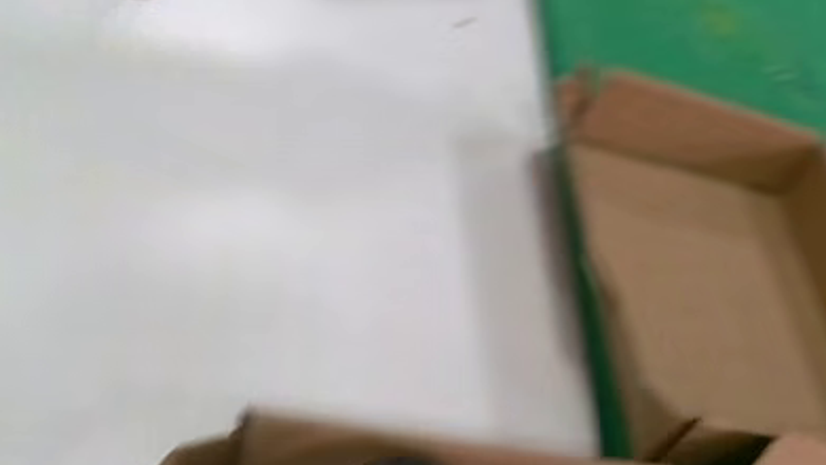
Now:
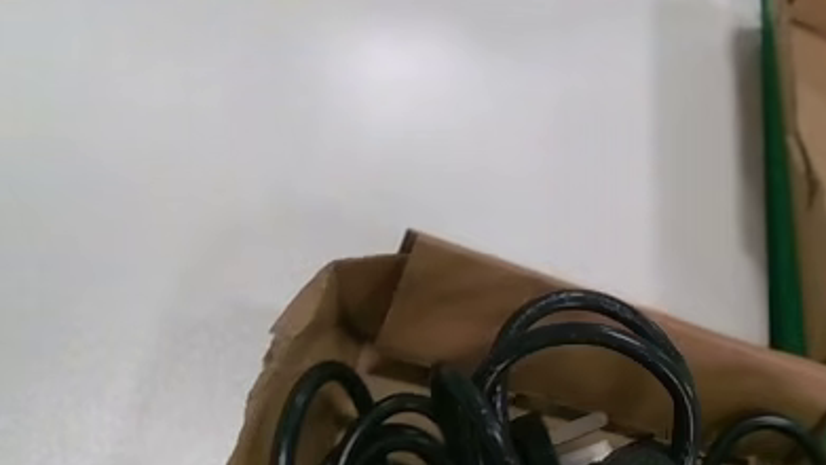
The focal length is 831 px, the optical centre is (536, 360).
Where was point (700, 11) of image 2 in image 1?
[496, 141]
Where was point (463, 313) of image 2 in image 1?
out of view
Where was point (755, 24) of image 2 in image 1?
[548, 144]
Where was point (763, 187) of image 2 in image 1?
[573, 296]
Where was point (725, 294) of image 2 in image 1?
[552, 403]
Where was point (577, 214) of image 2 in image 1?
[406, 350]
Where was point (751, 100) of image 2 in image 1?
[552, 217]
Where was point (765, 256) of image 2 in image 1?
[583, 361]
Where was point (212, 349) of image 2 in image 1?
out of view
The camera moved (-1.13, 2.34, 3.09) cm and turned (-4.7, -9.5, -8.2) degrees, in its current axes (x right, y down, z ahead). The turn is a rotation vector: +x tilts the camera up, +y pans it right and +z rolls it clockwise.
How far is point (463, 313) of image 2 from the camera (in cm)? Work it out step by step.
Match in image 1: out of view, so can't triangulate
Depth by eye ≈ 28.4 cm
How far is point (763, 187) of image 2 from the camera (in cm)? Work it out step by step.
Match in image 1: (573, 296)
Lens distortion: small
Corrected for the turn = (573, 296) rotated by (4.7, 9.5, 8.2) degrees = (728, 241)
Shift in y = 241 − 187 = 54 px
Pixels from centre = 241 − 360 = -119 px
Depth = (focal length × move down − pixels from centre × move ahead) ÷ shift = (831 × 2.34 − (-119) × 3.09) ÷ 54 = (1944.54 − (-367.71)) ÷ 54 = 2312.25 ÷ 54 = 42.8 cm
